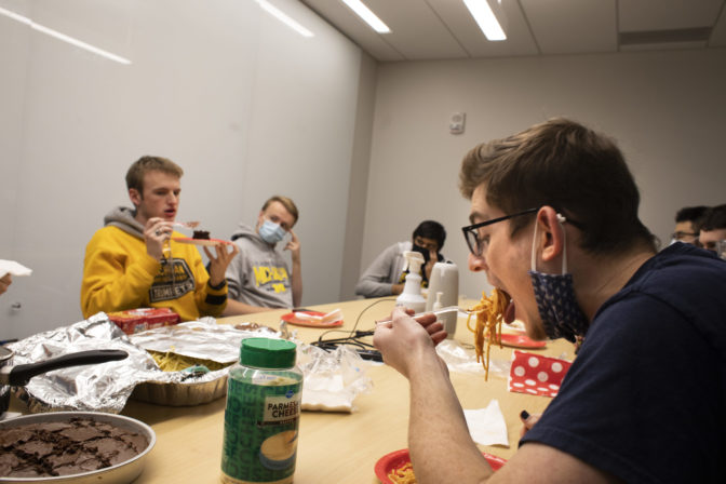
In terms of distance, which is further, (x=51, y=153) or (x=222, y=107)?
(x=222, y=107)

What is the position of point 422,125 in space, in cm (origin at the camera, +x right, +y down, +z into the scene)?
(69, -133, 590)

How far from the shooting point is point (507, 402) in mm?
1355

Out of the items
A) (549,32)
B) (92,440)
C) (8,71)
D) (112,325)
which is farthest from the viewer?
(549,32)

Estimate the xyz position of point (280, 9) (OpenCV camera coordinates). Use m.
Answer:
(-0.69, -1.95, 4.32)

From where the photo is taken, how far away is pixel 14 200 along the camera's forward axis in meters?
2.60

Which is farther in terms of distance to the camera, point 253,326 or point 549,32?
point 549,32

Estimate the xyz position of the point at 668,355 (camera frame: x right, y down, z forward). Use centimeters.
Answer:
(35, 13, 59)

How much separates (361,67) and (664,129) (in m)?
3.12

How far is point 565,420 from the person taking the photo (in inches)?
24.0

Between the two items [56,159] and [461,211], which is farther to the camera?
[461,211]

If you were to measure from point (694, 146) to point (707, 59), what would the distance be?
80 cm

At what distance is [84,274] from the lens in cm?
219

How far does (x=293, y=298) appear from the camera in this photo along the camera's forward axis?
12.4 ft

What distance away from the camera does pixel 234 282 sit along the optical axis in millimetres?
3186

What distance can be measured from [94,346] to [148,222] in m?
1.21

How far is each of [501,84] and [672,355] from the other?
17.7ft

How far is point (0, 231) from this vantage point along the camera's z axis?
2545mm

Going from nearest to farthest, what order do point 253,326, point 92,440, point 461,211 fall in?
point 92,440
point 253,326
point 461,211

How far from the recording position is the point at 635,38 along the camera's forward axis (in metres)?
4.70

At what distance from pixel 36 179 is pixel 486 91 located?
14.5 feet

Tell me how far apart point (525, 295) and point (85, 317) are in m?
1.94

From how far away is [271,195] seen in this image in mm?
4484
